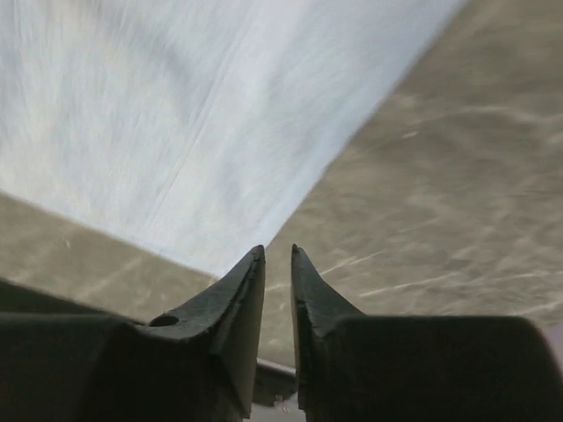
**What's the 3D distance the spot at pixel column 290, row 15 to the towel at column 171, row 111 in cm? No need to be exact. Answer in a sentence.**
They're about 8 centimetres apart.

**What's the 3D distance the spot at pixel column 12, row 148 to the spot at pixel column 219, row 94 in cm? No need to be exact. Answer in a sentence.**
They're about 14 centimetres apart.

**What's the 3D distance the spot at pixel column 93, row 247 to the spot at pixel column 280, row 348 in cm? No need to be exact. Answer in a sentence.**
They're about 20 centimetres apart.

**What's the 3D distance the spot at pixel column 521, row 253 to the spot at pixel column 279, row 415 in cm? No need to be exact. Answer in a sentence.**
They're about 37 centimetres apart.

**Do you think the towel at column 171, row 111 or the spot at pixel column 290, row 15 is closer to the camera? Answer in a sentence.**
The spot at pixel column 290, row 15 is nearer.

